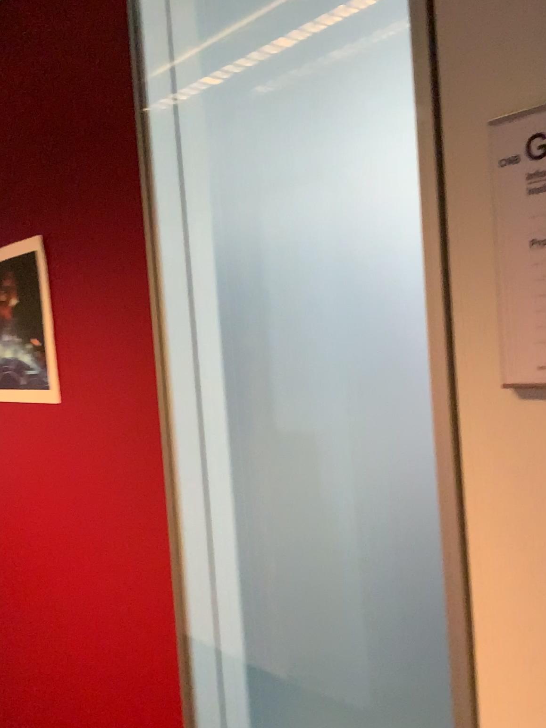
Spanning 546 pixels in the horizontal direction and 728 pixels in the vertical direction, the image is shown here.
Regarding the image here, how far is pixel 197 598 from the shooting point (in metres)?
1.03

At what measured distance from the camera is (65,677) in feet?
4.32

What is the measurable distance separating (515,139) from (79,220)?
72 cm

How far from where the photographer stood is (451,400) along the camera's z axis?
0.66 meters

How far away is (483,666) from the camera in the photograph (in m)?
0.66

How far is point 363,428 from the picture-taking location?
33.5 inches

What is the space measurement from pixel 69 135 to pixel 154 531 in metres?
0.61

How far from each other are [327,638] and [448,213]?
1.94 feet

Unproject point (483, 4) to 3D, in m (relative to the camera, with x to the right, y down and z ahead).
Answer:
(0.17, -0.29, 0.61)

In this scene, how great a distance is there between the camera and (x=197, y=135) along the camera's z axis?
40.7 inches

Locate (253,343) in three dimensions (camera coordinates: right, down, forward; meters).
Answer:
(-0.03, -0.03, 1.05)

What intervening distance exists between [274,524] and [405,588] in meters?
0.30

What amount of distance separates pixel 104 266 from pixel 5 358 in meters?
0.43

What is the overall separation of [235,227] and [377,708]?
639 millimetres

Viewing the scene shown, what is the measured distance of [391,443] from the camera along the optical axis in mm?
778

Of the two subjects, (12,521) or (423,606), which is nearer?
(423,606)

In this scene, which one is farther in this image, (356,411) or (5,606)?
(5,606)

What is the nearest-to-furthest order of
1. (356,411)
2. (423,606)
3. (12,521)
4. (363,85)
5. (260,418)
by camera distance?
(423,606) → (363,85) → (356,411) → (260,418) → (12,521)

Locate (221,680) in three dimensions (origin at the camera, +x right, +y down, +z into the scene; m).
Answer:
(-0.07, 0.44, 1.05)

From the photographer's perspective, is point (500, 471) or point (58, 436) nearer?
point (500, 471)

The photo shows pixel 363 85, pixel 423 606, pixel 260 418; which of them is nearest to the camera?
pixel 423 606

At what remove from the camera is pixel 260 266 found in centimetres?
103

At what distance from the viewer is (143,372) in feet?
3.42
